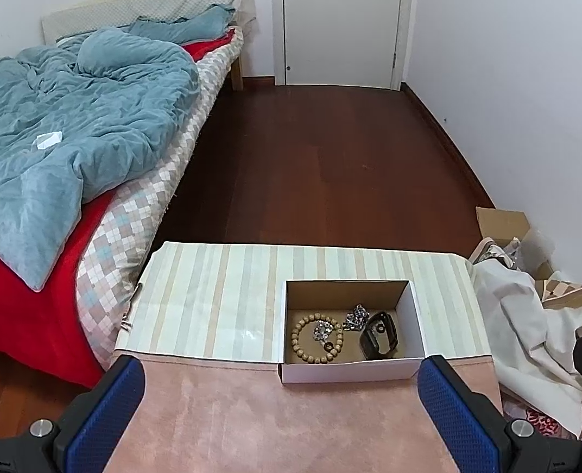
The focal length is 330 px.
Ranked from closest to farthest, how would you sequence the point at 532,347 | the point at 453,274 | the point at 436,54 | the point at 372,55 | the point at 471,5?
the point at 453,274
the point at 532,347
the point at 471,5
the point at 436,54
the point at 372,55

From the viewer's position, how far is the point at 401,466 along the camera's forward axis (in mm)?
327

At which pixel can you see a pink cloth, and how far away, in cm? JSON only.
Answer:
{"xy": [277, 467], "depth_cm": 33.2}

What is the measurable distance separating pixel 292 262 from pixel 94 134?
1.838ft

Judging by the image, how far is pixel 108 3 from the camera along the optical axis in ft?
5.39

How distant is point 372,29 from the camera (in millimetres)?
1978

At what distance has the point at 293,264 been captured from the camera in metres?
0.56

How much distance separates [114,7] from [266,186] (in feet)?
5.90

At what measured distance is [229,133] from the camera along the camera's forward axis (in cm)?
177.7

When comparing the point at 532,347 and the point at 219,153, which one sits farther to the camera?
the point at 219,153

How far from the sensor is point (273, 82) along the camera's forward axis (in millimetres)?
2301

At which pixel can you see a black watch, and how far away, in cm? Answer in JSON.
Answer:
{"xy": [378, 336], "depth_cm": 45.8}

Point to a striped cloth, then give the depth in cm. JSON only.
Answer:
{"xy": [217, 304], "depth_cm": 50.0}

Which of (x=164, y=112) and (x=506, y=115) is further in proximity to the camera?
(x=506, y=115)

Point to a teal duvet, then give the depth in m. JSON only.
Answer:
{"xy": [38, 152], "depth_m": 0.563}

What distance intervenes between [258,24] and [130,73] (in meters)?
1.30

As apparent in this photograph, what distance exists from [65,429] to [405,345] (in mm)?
450

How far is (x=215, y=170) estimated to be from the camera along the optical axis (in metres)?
1.52

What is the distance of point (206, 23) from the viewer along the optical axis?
65.35 inches

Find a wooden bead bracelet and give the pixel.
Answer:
(316, 340)

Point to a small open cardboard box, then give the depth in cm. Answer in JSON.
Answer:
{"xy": [350, 372], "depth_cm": 38.1}

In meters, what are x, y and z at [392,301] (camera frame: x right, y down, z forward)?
(0.153, 0.096, 0.475)

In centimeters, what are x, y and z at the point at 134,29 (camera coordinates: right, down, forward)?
(-102.5, -141.7, 174.1)
